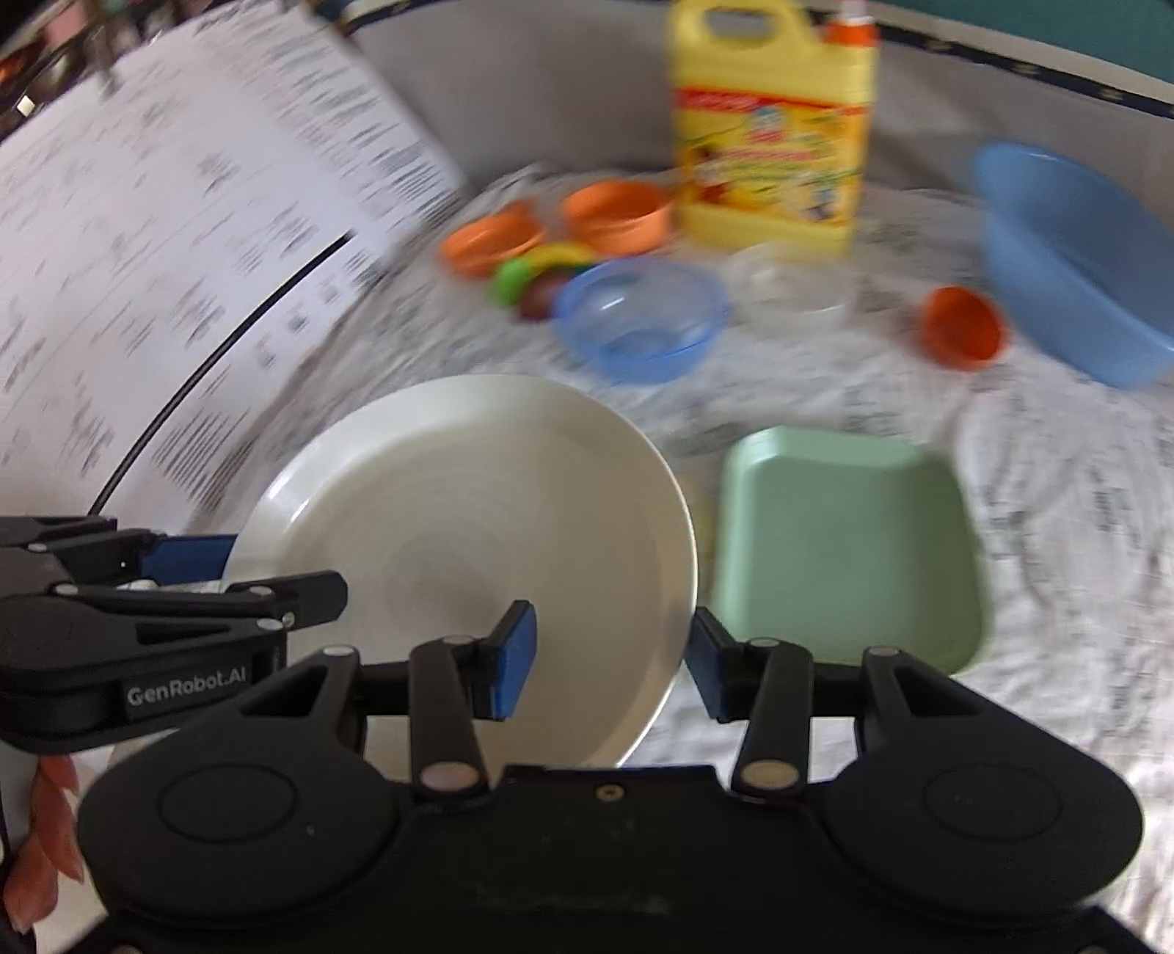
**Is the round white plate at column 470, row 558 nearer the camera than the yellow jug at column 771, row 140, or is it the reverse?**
the round white plate

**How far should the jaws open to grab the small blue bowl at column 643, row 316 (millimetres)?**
111 millimetres

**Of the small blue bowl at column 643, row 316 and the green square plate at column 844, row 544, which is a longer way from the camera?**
the small blue bowl

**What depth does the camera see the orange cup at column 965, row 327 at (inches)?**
12.9 inches

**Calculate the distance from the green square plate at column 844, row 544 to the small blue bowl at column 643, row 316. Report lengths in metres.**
0.216 metres

